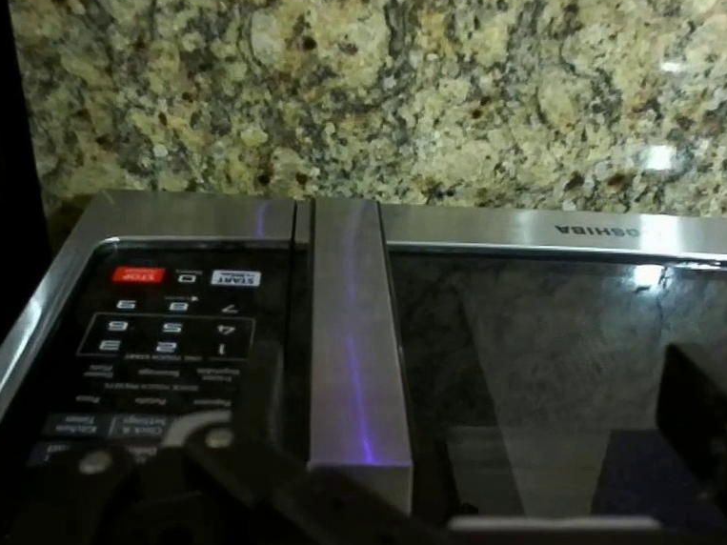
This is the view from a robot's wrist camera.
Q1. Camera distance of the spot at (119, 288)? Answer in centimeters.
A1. approx. 27.7 cm

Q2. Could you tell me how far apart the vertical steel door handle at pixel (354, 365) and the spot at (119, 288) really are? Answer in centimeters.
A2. approx. 13.4 cm

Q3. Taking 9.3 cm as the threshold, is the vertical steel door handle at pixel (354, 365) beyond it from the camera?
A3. yes

